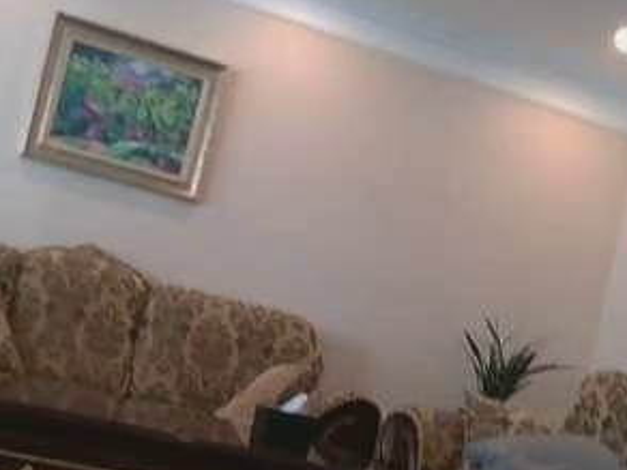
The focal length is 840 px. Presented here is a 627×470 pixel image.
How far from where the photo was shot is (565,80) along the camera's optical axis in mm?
4688

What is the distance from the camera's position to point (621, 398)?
2.957 metres

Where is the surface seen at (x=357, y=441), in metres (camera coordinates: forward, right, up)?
(3.118, 0.169, -0.779)

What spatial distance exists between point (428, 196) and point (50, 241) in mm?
1887

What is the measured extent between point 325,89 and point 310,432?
2.553 m

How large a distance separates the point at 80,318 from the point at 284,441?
175.3 centimetres

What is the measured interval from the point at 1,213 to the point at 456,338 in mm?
2308

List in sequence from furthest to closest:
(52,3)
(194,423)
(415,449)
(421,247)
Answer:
(421,247), (52,3), (415,449), (194,423)

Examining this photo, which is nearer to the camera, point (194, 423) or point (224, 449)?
point (224, 449)

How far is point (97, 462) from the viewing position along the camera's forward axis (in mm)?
1678

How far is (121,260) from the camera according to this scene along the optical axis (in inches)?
146.70

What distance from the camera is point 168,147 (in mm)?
3999

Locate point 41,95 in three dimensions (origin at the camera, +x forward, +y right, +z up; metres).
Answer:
(3.846, -1.229, 0.628)

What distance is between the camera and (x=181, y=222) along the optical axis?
3988 mm

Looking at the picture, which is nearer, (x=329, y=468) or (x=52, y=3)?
(x=329, y=468)

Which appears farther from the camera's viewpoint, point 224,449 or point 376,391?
point 376,391

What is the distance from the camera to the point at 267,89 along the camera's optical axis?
4.188m

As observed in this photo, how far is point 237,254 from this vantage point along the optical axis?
4051 millimetres

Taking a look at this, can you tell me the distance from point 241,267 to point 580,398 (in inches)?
66.91

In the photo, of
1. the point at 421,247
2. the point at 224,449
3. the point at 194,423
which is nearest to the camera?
the point at 224,449

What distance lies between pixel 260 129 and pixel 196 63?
17.01 inches

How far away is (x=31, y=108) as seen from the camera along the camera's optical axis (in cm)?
383.0

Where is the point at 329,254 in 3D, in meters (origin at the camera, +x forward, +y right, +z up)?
(4.189, 0.080, -0.103)
